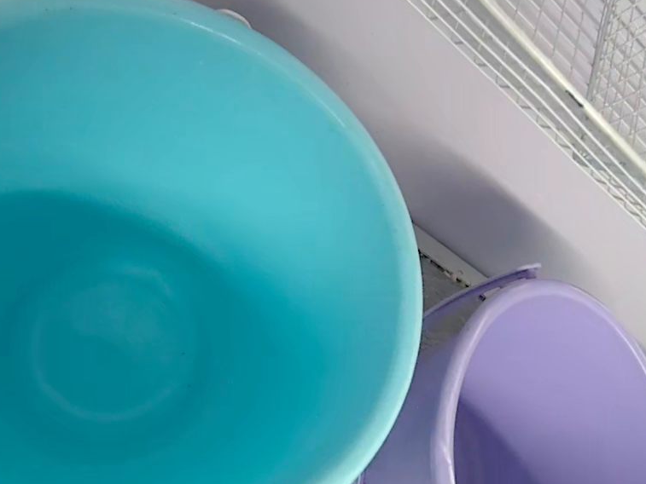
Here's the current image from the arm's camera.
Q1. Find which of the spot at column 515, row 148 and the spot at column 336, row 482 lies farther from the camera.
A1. The more distant is the spot at column 515, row 148.

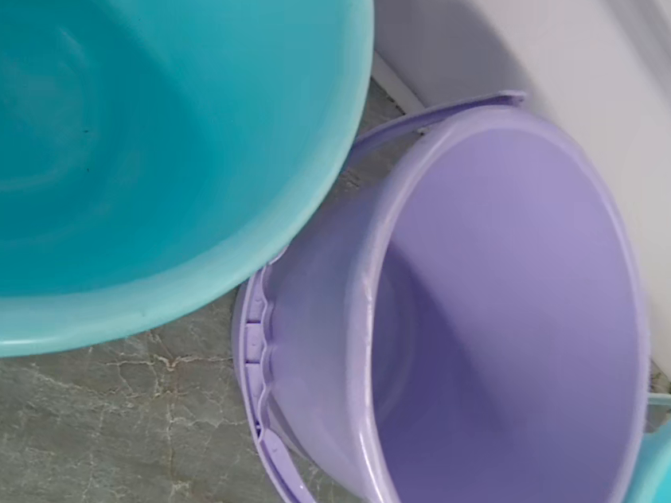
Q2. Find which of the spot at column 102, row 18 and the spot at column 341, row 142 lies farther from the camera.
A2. The more distant is the spot at column 102, row 18.

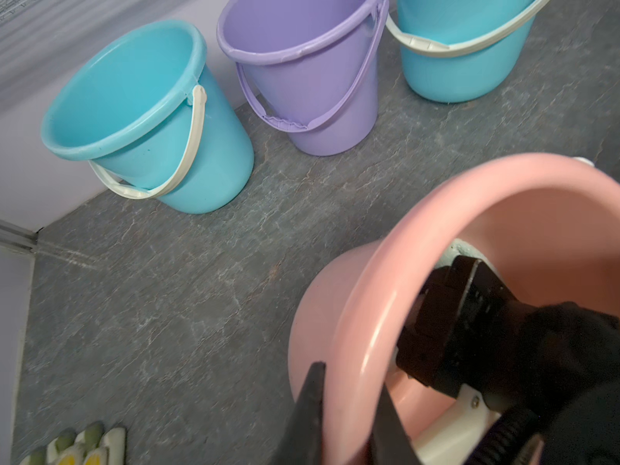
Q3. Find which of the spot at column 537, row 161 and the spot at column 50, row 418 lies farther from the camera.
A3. The more distant is the spot at column 50, row 418.

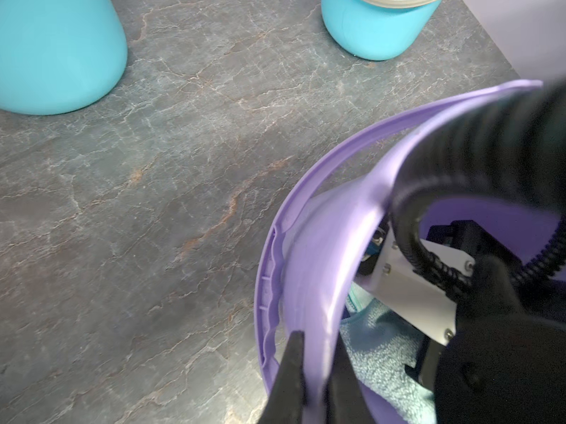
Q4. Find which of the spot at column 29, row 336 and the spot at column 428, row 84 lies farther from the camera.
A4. The more distant is the spot at column 428, row 84.

